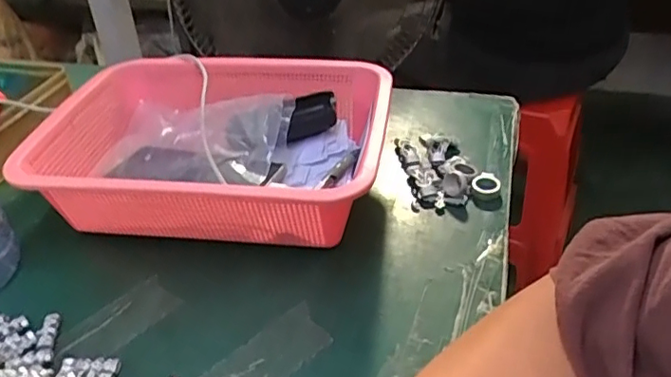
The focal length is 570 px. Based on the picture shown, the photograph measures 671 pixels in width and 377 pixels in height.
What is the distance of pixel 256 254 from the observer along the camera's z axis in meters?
0.472

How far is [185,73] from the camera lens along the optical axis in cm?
58.7

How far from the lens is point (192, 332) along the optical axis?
0.414 m

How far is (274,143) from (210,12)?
1.902 ft

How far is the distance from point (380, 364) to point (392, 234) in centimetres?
12.7

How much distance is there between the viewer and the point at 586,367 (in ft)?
0.978

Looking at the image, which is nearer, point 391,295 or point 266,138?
point 391,295

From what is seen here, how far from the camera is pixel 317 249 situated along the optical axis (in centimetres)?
46.9

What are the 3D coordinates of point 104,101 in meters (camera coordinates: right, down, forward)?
(-0.230, -0.087, 0.566)

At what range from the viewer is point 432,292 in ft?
1.412

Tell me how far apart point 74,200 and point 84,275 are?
64 mm

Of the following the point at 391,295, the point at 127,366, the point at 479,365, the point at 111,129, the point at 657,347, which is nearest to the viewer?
the point at 657,347

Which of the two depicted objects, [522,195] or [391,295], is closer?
[391,295]

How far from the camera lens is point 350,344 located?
1.321ft

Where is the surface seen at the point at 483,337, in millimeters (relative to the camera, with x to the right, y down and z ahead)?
(85, 85, 325)

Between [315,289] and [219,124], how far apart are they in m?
0.206

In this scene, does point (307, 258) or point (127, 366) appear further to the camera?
point (307, 258)

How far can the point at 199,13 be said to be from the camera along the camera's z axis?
1.022 meters

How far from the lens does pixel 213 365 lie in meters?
0.391

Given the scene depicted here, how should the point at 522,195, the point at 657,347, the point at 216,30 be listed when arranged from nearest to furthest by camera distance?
the point at 657,347
the point at 216,30
the point at 522,195

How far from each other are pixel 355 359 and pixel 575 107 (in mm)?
1103

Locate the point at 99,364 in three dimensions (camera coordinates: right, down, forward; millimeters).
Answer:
(-161, 120, 386)

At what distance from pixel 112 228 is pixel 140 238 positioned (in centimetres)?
2.7
